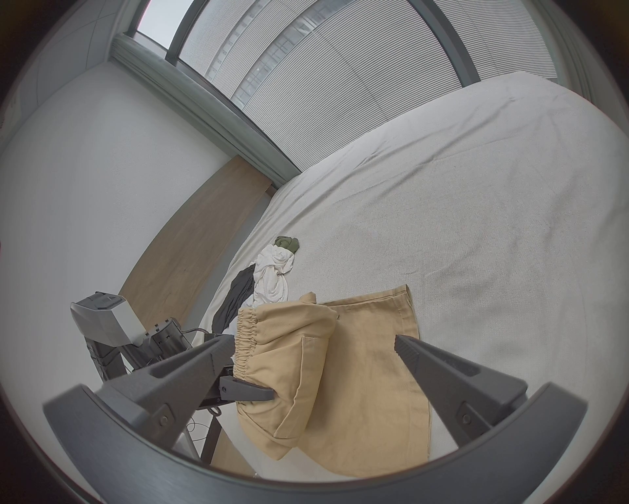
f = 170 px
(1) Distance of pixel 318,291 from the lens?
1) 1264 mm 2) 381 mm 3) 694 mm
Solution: 2
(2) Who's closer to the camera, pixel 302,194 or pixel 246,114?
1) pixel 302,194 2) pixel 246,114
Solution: 1
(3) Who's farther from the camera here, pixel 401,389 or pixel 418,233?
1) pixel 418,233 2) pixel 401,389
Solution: 1
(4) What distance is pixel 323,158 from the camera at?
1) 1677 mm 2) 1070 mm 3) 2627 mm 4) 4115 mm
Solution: 2
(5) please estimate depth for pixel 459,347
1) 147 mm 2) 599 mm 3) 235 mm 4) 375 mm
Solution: 1
